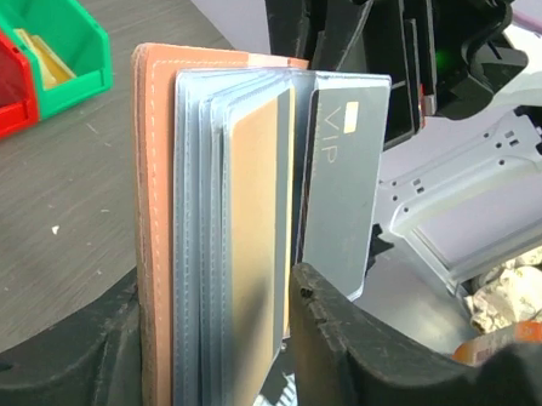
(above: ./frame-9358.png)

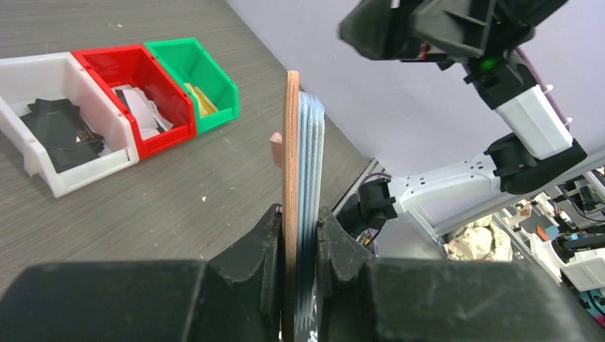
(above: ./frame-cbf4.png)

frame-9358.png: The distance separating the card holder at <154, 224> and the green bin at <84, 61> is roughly 59.3 centimeters.
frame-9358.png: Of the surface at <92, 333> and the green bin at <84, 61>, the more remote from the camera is the green bin at <84, 61>.
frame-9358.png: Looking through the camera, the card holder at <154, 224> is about 9.7 centimeters away.
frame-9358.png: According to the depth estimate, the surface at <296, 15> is 21.1 centimeters from the camera.
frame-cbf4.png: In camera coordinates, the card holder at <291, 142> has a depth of 10.2 centimeters.
